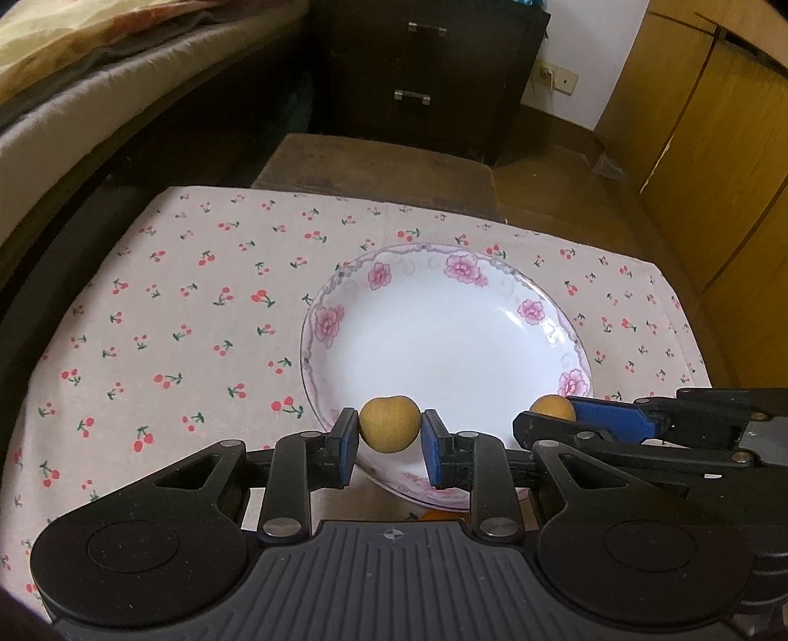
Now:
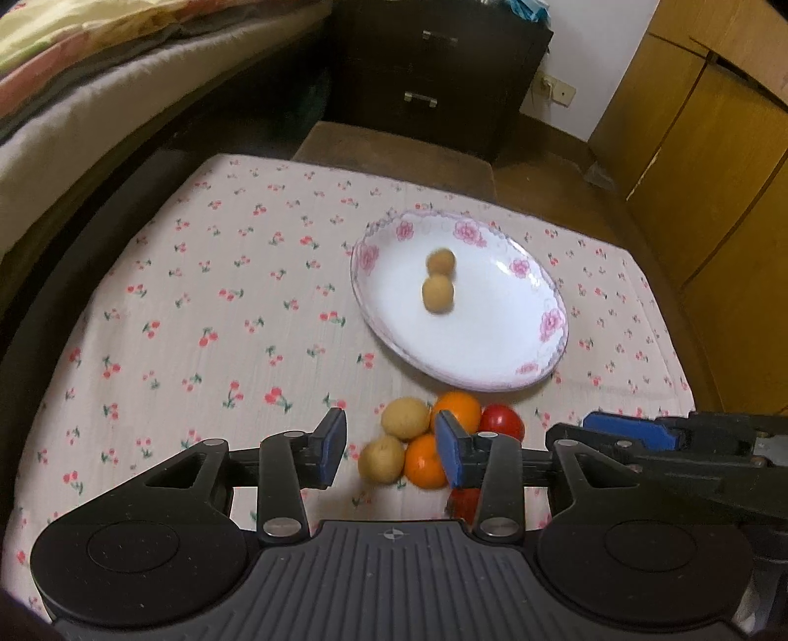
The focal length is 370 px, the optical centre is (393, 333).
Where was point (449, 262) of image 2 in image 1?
moved
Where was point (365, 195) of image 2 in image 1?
[336, 224]
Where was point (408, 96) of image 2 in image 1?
[398, 95]
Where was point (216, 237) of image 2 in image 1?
[157, 299]
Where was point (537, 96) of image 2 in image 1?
[538, 85]
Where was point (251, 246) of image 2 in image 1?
[195, 308]
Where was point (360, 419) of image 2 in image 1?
hidden
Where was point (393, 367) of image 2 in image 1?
hidden
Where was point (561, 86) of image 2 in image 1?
[562, 73]
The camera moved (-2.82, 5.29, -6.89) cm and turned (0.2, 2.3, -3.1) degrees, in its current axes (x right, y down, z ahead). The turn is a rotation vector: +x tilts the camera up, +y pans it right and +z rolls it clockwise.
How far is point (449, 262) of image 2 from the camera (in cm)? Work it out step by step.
In image 1: it moved, so can't triangulate
Depth ≈ 31.3 cm
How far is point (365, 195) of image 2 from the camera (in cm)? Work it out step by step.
In image 1: (336, 224)
Lens distortion: small
Without the rotation = (336, 224) rotated by (-0.2, -2.3, 3.1) degrees = (327, 221)
Disparity in x = 327 - 365 = -38 px
Pixels from centre = 327 - 393 = -66 px
Depth = (focal length * move right - pixels from centre * move ahead) / disparity = (370 * (-2.82) - (-66) * (-6.89)) / (-38) = (-1043.4 - 454.74) / (-38) = -1498.14 / (-38) = 39.4 cm
